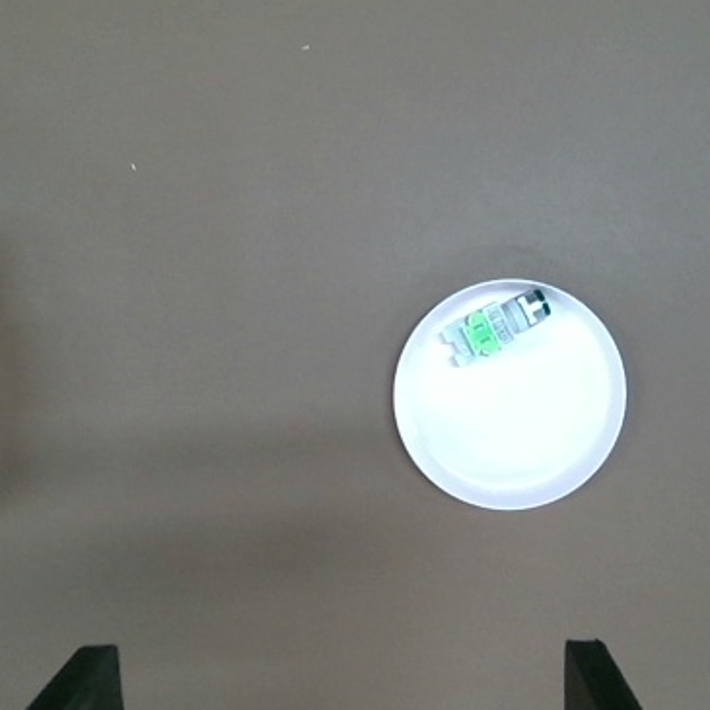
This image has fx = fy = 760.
How much approach distance remains between the fingertips and the green-and-grey component @ x=477, y=335? Tell me briefly.
Answer: 423 millimetres or so.
For alignment with the green-and-grey component @ x=477, y=335, how should the TCP move sideways and vertically in the tool frame? Tell me briefly.
Answer: 79 millimetres to the right and 47 millimetres up.
